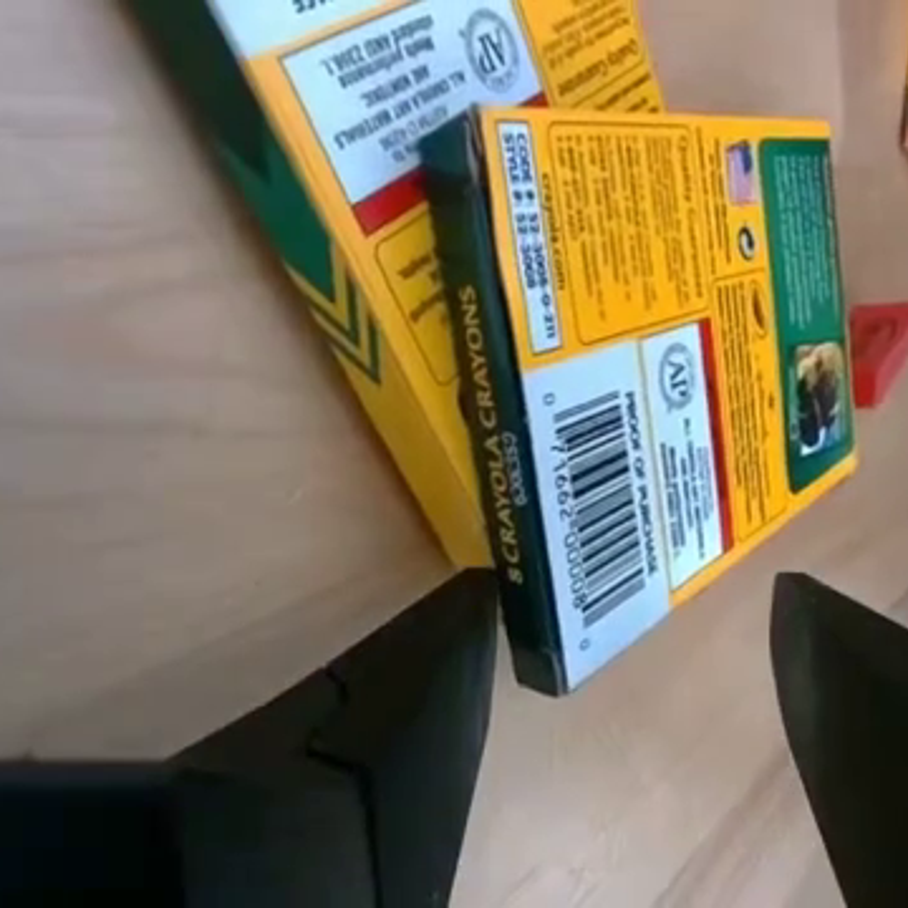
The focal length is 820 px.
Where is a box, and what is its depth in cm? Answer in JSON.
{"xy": [634, 228], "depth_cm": 10.6}
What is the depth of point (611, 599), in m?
0.11
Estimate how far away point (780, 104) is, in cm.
18.1
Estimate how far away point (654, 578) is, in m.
0.11
